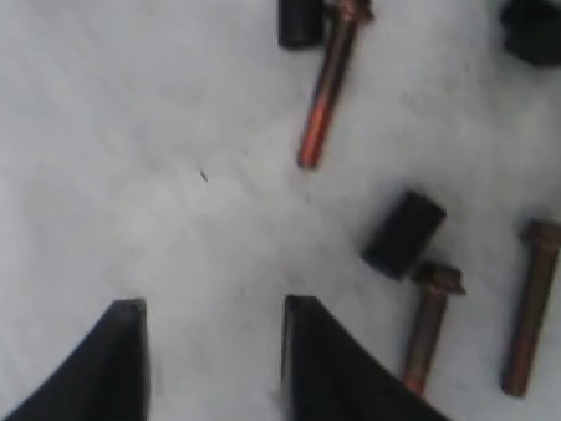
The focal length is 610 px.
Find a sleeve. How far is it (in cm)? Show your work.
Position in the image: (302, 4)
Endpoints: (278, 3), (324, 3)
Size in the image = 324 - 278 = 46 px
True size ~ 2.0 cm
Depth = focal length * true size / size in the image = 610 * 2.0 / 46 = 26.5 cm
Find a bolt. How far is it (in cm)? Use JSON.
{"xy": [330, 86], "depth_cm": 26.9}
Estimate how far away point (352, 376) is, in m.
0.085
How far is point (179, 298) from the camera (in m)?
0.266
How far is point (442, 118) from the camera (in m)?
0.277
